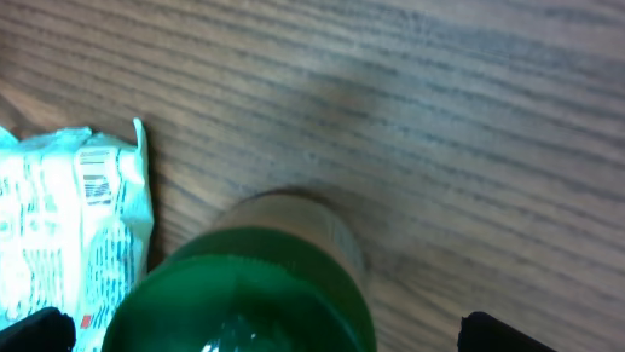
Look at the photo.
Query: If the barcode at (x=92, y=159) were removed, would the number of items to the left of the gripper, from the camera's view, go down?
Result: yes
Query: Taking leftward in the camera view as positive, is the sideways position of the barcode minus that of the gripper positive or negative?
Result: positive
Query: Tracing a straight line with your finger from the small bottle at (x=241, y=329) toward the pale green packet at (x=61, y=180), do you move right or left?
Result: left
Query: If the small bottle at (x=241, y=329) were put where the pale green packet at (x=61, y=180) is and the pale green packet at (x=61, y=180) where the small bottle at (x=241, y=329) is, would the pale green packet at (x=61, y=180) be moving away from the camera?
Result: no
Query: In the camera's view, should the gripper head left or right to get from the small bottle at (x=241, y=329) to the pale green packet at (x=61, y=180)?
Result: left
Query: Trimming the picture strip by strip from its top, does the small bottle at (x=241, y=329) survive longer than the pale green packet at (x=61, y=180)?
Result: yes
